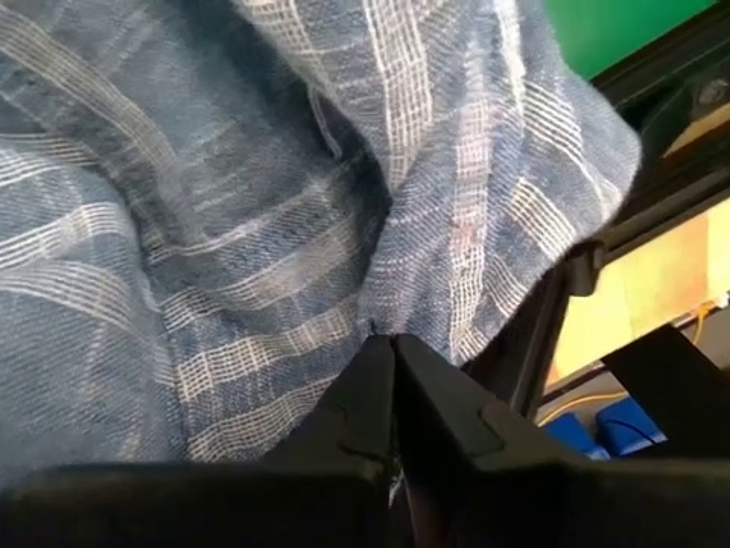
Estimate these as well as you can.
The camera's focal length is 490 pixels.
- What's the camera depth reading for the point at (426, 334)? Measure in cm. No need to be exact.
- 12 cm.
- Is it more than 6 cm from the camera to the point at (231, 204)? Answer yes or no.
- Yes.
- Could you estimate how far the point at (364, 364) is from the camera? Measure in cm. No need to be exact.
- 8 cm.
